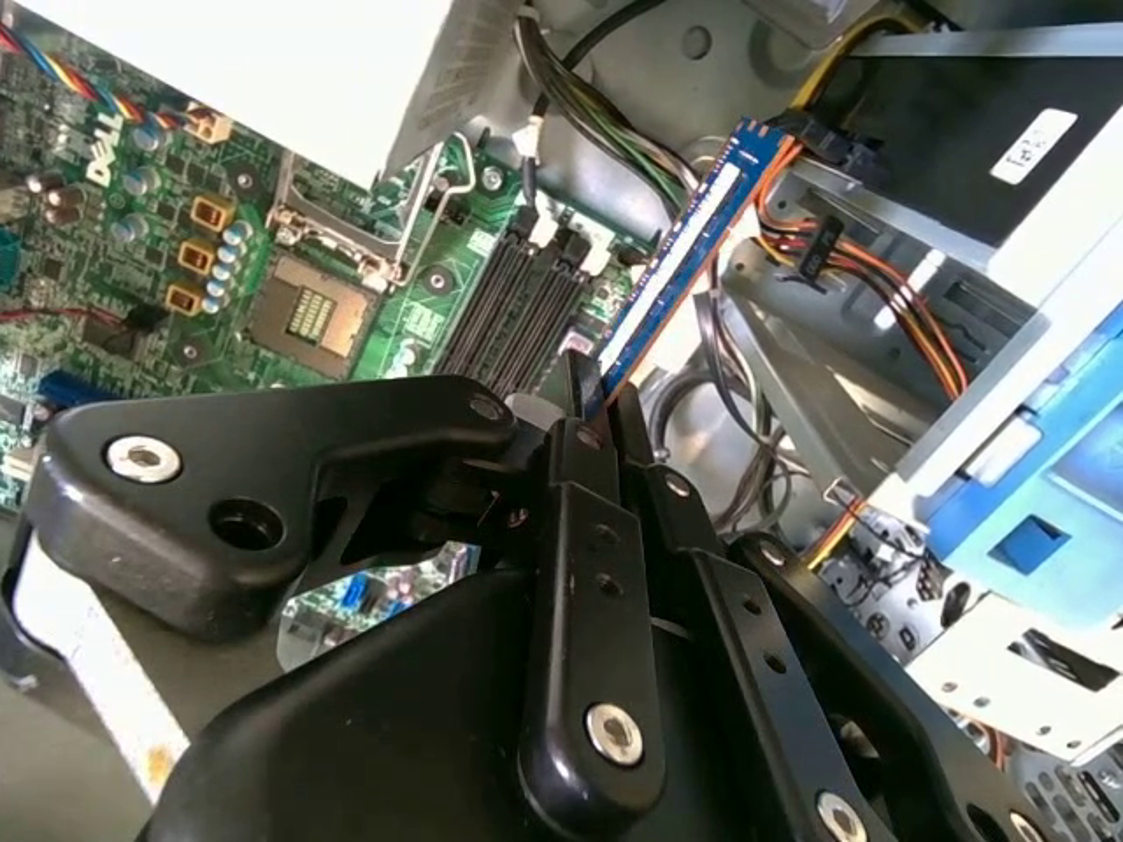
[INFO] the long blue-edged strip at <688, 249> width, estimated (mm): 11
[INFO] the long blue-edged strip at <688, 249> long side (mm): 60
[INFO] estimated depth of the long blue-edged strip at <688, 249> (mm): 143
